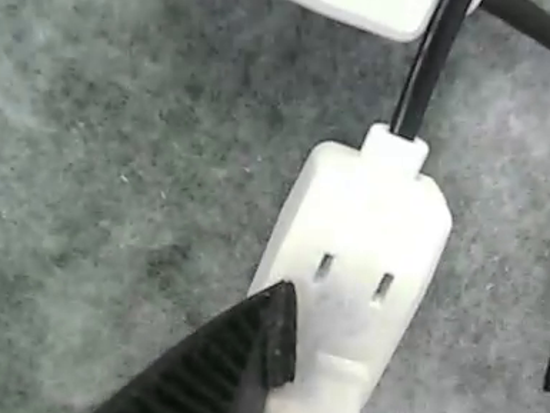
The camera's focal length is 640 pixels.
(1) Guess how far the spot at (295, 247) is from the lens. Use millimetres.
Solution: 119mm or so.
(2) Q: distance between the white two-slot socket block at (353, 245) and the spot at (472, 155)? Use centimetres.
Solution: Somewhere around 3.4cm.
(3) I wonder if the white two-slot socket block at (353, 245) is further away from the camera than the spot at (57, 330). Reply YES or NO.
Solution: NO
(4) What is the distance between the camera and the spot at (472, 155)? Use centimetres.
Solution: Somewhere near 12.8cm.
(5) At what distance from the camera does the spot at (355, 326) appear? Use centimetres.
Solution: Depth: 12.0cm.
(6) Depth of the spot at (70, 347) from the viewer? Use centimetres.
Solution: 15.1cm.
